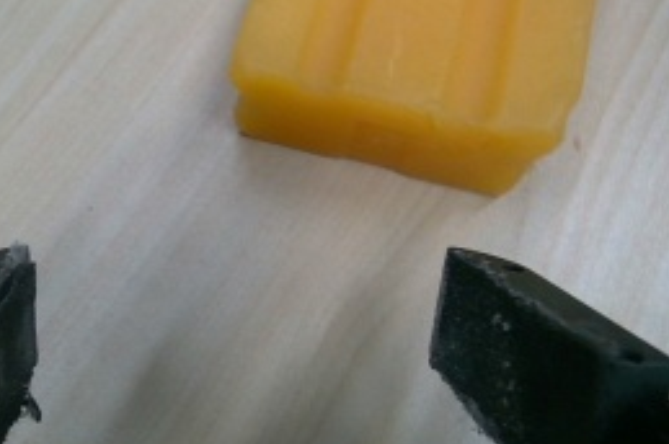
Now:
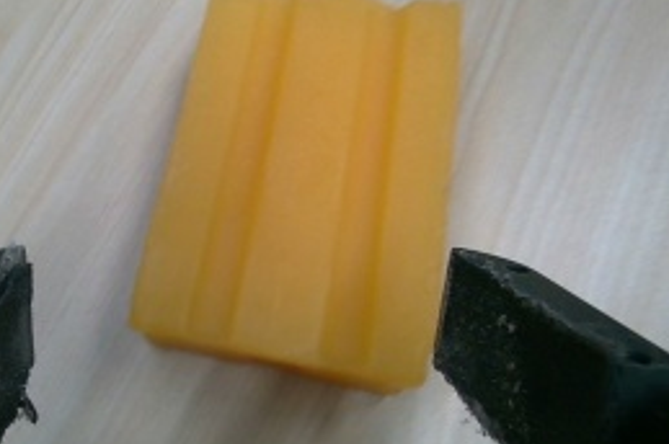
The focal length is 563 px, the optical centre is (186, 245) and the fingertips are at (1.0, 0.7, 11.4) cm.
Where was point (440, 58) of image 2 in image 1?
out of view
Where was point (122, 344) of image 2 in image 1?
[207, 132]
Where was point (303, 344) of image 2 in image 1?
[426, 93]
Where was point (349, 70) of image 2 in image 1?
out of view
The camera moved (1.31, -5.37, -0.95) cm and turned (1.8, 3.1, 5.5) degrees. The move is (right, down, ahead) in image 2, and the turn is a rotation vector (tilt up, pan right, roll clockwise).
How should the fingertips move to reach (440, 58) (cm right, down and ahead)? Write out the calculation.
In image 1: out of view, so can't triangulate
Estimated depth ≈ 14.9 cm
Right of the camera = (x - centre x) × depth / focal length = (440 - 186) × 14.9 / 563 = 6.7 cm
Down from the camera = (y - centre y) × depth / focal length = (58 - 245) × 14.9 / 563 = -4.9 cm
From the fingertips = (right, down, depth) - fingertips = (6.7, -4.9, 14.9) - (1.0, 0.7, 11.4) = (5.7, -5.6, 3.5) cm
Between the fingers? no
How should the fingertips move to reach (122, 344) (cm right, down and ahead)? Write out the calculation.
In image 1: (207, 132)
Lens distortion: small
Corrected for the turn = (207, 132) rotated by (-1.8, -3.1, -5.5) degrees = (167, 150)
Parallax in y = 150 - 344 = -194 px
Pixels from centre = 150 - 245 = -95 px
Depth = (focal length × move down - pixels from centre × move ahead) / parallax = (563 × (-5.37) - (-95) × (-0.95)) / (-194) = (-3023.31 - 90.25) / (-194) = -3113.56 / (-194) = 16.0 cm
Right of the camera = (x - centre x) × depth / focal length = (122 - 186) × 16.0 / 563 = -1.8 cm
Down from the camera = (y - centre y) × depth / focal length = (344 - 245) × 16.0 / 563 = 2.8 cm
From the fingertips = (right, down, depth) - fingertips = (-1.8, 2.8, 16.0) - (1.0, 0.7, 11.4) = (-2.8, 2.1, 4.6) cm
Between the fingers? no
